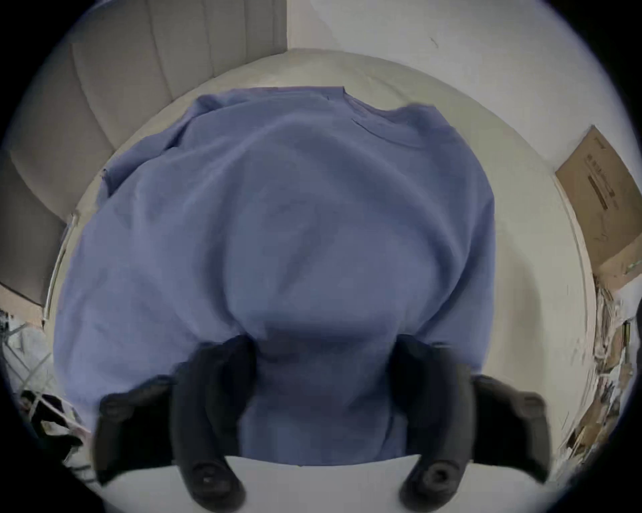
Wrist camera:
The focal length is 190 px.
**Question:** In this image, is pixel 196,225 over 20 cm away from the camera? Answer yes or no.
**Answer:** no

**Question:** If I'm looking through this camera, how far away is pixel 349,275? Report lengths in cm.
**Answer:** about 12.7 cm

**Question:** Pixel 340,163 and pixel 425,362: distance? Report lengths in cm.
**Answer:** about 15.9 cm

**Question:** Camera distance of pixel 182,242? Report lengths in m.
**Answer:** about 0.123 m

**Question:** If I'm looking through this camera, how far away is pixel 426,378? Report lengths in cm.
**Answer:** about 6.9 cm

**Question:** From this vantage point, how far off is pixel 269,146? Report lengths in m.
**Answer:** about 0.154 m

